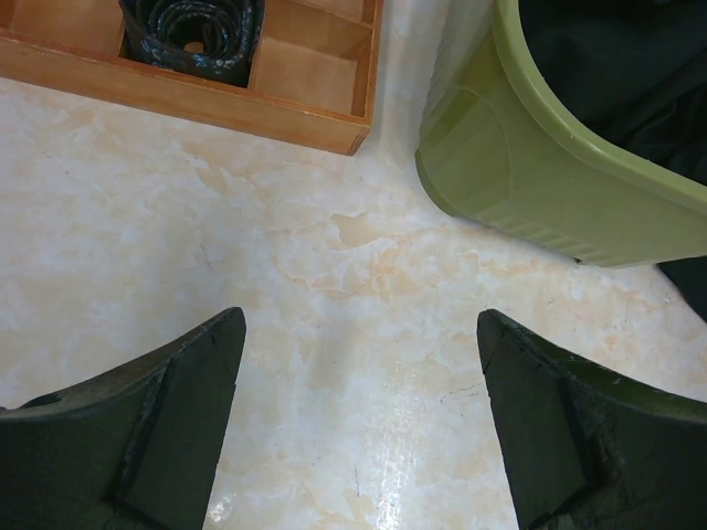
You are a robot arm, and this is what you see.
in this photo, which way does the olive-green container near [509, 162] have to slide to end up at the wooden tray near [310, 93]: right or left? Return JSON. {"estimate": "left"}
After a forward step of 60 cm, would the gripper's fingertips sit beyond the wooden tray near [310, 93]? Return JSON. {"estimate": true}
